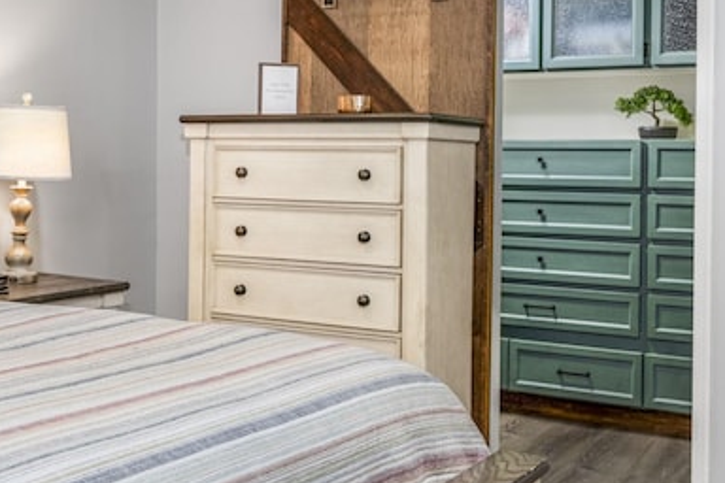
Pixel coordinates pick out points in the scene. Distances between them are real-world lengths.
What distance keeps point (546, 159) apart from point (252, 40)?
1.61 m

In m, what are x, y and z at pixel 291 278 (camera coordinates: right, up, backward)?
(-0.25, -0.13, -3.54)

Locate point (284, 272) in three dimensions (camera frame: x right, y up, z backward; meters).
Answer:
(-0.28, -0.11, -3.55)

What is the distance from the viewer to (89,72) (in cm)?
424

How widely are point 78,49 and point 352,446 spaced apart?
3103 mm

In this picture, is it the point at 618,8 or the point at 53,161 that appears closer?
the point at 53,161

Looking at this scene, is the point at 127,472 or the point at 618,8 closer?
the point at 127,472

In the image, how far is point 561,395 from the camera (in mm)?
5104

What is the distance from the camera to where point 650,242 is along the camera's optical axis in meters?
4.82

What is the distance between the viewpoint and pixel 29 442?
1.20 meters

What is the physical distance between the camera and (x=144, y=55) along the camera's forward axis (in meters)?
4.54

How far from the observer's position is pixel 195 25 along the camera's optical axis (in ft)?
14.8

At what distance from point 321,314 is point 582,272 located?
1.96 m

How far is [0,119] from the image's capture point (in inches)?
138

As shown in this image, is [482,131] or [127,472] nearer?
[127,472]

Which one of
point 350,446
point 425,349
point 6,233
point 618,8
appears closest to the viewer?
point 350,446

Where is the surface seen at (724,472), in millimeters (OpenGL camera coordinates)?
(1266, -809, -3604)

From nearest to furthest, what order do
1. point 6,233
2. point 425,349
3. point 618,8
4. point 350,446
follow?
point 350,446
point 425,349
point 6,233
point 618,8

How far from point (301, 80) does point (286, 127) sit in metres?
0.78

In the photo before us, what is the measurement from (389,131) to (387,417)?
1.77 metres

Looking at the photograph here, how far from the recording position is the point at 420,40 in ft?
13.1

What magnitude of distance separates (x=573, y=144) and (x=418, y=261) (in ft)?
6.28

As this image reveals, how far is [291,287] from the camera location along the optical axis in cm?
353
